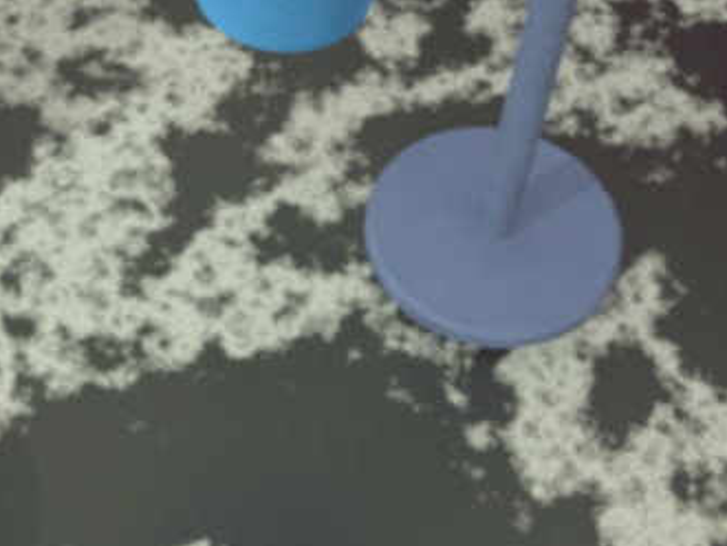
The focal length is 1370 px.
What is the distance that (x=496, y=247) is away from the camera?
678 mm

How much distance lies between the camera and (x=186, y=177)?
70.6 centimetres

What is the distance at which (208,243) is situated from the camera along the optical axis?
2.246 ft

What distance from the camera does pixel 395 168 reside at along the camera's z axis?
701 mm

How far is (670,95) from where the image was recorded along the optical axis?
76.0 centimetres

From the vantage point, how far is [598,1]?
31.36 inches

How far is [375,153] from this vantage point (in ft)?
2.37
